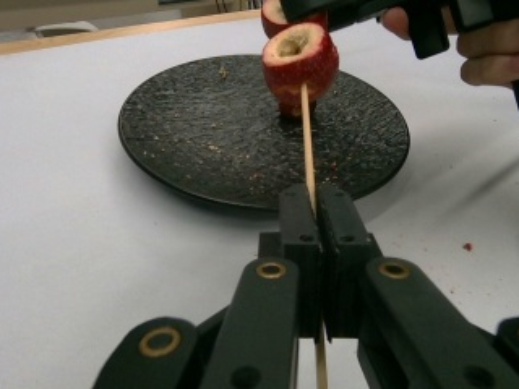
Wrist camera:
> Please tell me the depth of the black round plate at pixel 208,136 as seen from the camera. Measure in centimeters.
The black round plate at pixel 208,136 has a depth from the camera of 25.4 cm.
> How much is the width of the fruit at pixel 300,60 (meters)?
The physical width of the fruit at pixel 300,60 comes out to 0.035 m.
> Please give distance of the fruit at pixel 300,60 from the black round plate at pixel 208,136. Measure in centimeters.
The black round plate at pixel 208,136 lies at a distance from the fruit at pixel 300,60 of about 12.0 cm.
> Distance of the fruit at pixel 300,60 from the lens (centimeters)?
Looking through the camera, the fruit at pixel 300,60 is about 15.0 cm away.
